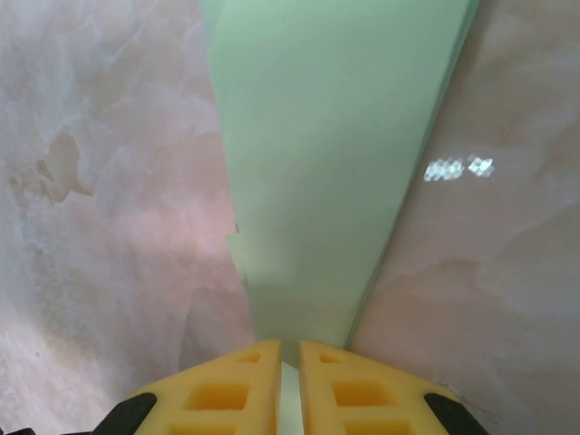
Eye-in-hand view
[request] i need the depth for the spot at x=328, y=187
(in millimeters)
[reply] 80 millimeters.
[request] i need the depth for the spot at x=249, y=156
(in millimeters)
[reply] 91 millimeters.
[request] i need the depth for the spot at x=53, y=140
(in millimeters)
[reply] 146 millimeters.
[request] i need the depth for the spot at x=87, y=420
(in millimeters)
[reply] 186 millimeters.
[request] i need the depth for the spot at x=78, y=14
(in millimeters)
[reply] 120 millimeters.
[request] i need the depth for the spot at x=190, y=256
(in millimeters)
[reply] 112 millimeters.
